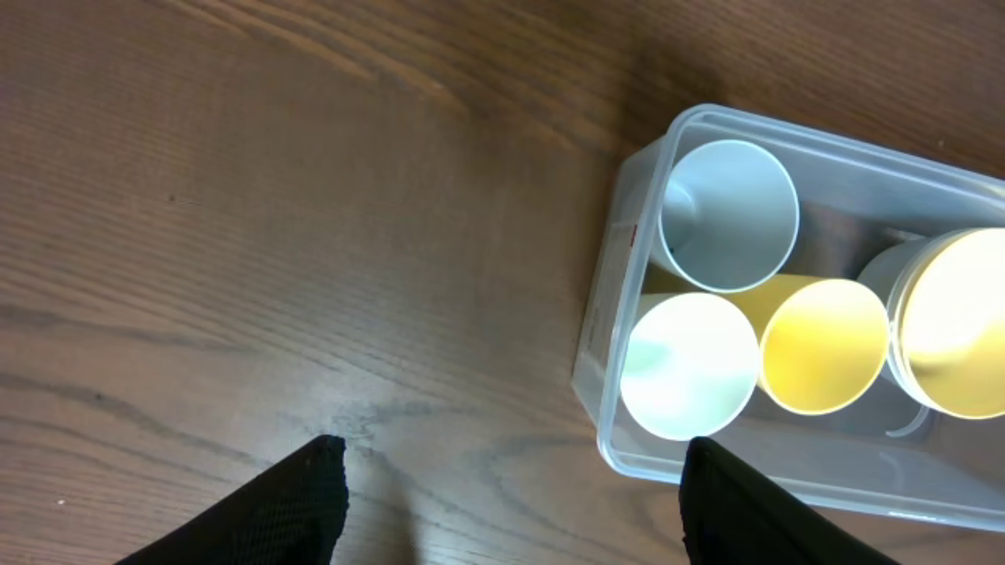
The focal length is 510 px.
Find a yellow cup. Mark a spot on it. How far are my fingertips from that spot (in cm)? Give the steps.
Where the fingertips would meet: pixel (504, 463), depth: about 9.5 cm
Yellow cup: pixel (818, 316), depth: about 28.1 cm
Forward = object depth - fingertip depth = 28.1 - 9.5 = 18.6 cm
Right of the fingertips: about 17.2 cm
Down from the fingertips: about -1.5 cm
Straight-line distance = sqrt(forward^2 + right^2 + down^2) = sqrt(18.6^2 + 17.2^2 + (-1.5)^2) = 25.4 cm
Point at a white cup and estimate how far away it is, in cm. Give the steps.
Pixel: (693, 360)
Opposite edges: (676, 439), (708, 293)
Span in pixels = sqrt((708 - 676)^2 + (439 - 293)^2) = 149 px
Physical span: about 7.7 cm
Depth = focal length * physical span / span in pixels = 510 * 7.7 / 149 = 26.4 cm
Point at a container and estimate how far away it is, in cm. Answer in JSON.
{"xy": [877, 460], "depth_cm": 37.5}
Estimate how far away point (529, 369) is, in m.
0.342
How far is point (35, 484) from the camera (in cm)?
30.4
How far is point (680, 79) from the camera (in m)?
0.338
